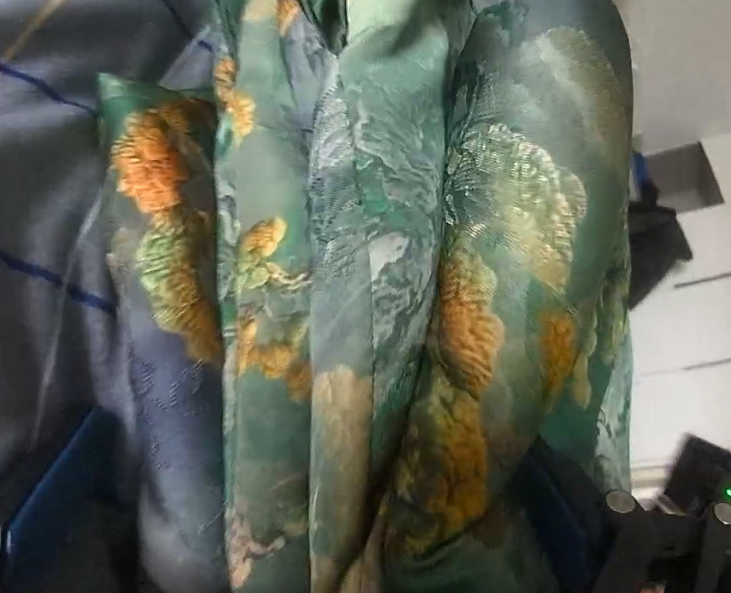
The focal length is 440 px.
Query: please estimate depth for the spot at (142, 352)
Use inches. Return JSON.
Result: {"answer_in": 3.4}
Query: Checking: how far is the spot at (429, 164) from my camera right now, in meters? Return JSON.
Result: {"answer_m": 0.093}
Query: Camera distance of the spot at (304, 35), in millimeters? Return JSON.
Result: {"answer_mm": 95}
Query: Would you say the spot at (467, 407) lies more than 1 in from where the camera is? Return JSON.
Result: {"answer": true}
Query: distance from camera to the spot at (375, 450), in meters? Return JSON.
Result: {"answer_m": 0.083}
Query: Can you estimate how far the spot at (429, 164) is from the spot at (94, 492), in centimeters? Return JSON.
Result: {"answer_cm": 10.9}
